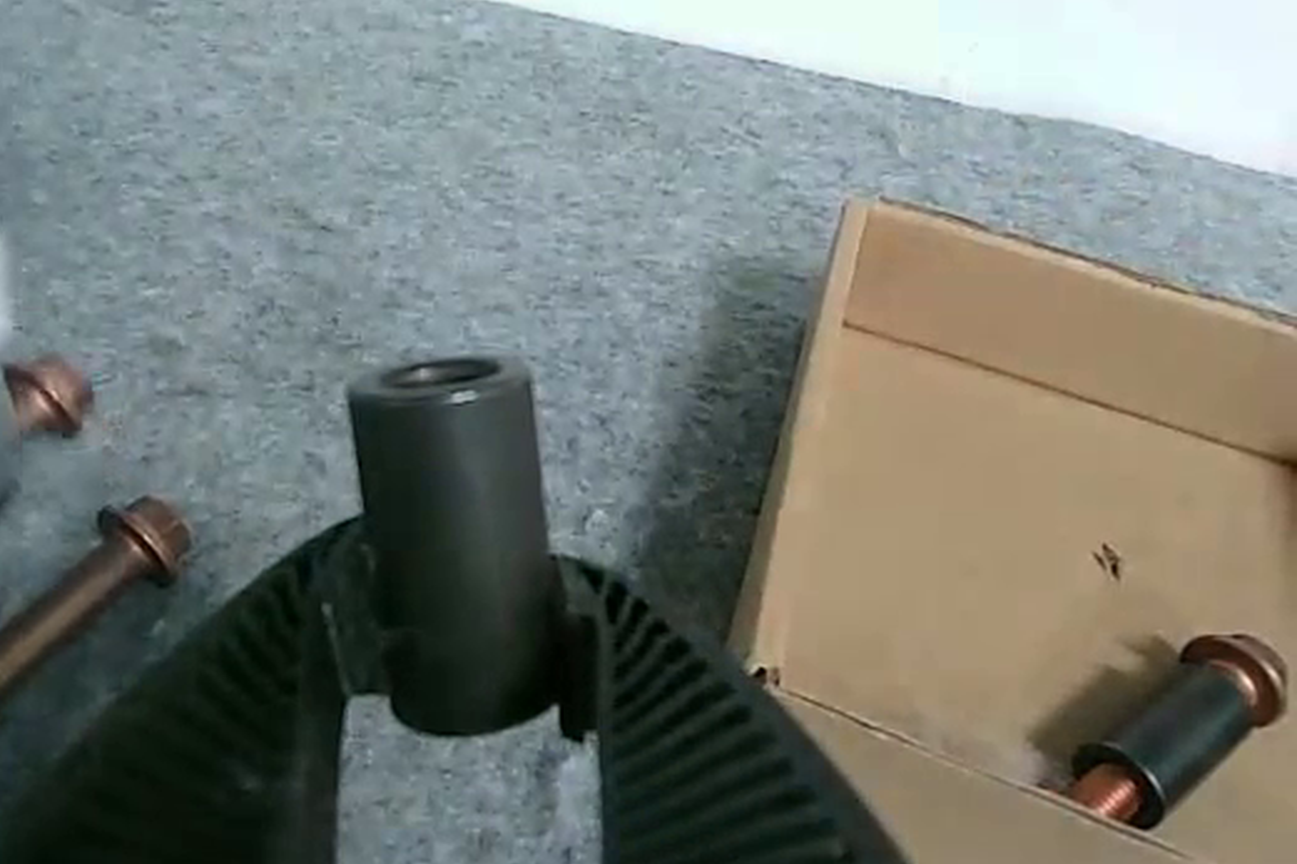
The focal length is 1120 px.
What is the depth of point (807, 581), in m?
0.250
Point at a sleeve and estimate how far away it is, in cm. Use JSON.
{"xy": [444, 454], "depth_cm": 10.3}
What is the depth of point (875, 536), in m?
0.263
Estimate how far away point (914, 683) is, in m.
0.234
